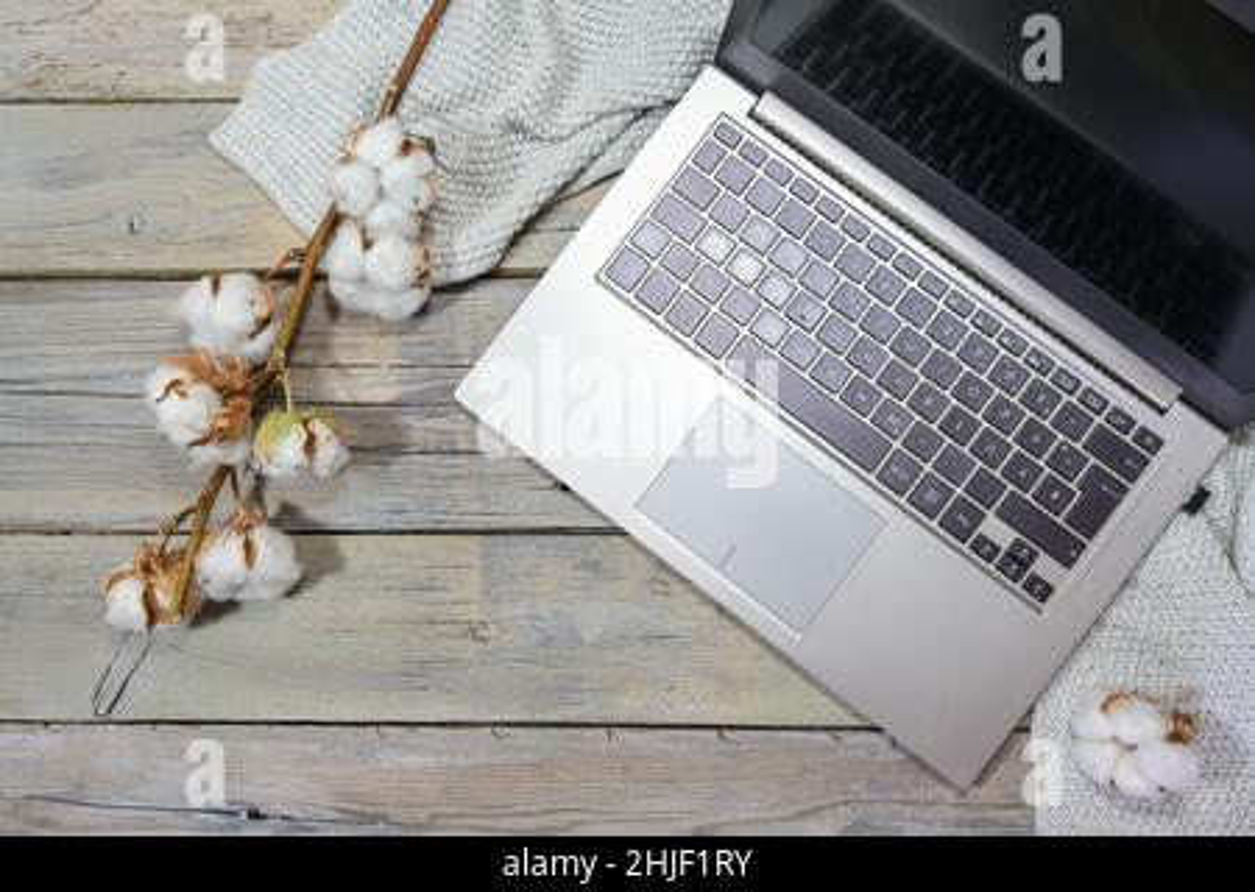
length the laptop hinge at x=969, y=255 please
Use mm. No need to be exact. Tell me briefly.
I'd guess 260 millimeters.
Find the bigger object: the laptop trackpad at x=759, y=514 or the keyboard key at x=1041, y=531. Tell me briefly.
That's the laptop trackpad.
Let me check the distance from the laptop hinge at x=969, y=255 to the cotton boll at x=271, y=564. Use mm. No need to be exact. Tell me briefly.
It's about 384 millimeters.
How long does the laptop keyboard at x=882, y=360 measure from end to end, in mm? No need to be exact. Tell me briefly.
Probably 278 millimeters.
